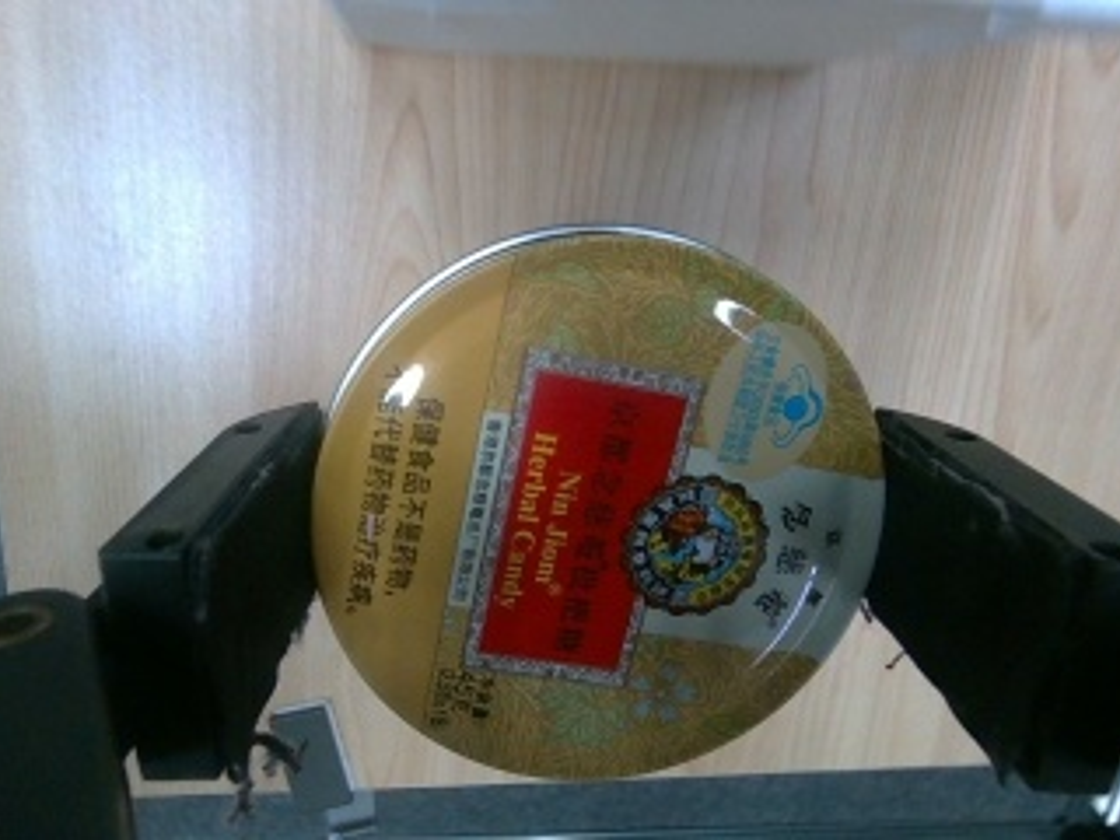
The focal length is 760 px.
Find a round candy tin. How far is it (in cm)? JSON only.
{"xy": [600, 488], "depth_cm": 8.3}
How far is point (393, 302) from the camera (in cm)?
23.9
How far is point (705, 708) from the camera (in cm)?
9.0
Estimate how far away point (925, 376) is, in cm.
27.0
